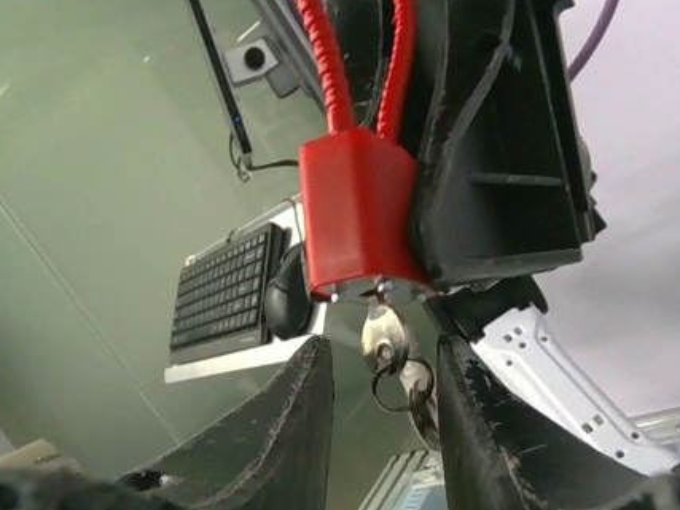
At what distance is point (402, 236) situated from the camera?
136 millimetres

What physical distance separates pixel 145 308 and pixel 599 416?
3.554 ft

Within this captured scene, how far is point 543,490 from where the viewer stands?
0.066m

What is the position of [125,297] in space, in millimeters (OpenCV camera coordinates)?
(-430, 86, 1409)

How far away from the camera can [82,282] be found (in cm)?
145.3

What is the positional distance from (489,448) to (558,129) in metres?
0.147

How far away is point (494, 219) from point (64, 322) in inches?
59.97

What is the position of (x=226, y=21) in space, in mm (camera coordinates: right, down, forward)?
(-126, -263, 787)

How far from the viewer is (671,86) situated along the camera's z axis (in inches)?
23.45

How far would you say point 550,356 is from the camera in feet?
1.696

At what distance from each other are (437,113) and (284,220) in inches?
25.78

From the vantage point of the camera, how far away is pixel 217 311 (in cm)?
87.7

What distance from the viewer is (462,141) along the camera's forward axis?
0.168 m

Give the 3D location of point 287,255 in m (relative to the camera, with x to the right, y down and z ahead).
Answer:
(-0.055, 0.001, 0.746)

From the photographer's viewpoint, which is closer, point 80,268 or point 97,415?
point 80,268

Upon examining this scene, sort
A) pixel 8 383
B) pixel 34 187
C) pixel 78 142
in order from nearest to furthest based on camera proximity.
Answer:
pixel 78 142 < pixel 34 187 < pixel 8 383

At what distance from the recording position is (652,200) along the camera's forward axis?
648mm

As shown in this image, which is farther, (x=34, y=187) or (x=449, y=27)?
(x=34, y=187)

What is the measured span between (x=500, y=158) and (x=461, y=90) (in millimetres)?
33

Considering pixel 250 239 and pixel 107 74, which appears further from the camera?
pixel 107 74

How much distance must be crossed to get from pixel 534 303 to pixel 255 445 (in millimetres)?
513

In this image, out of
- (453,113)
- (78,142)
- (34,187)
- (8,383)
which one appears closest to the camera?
(453,113)

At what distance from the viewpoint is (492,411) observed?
0.096 meters
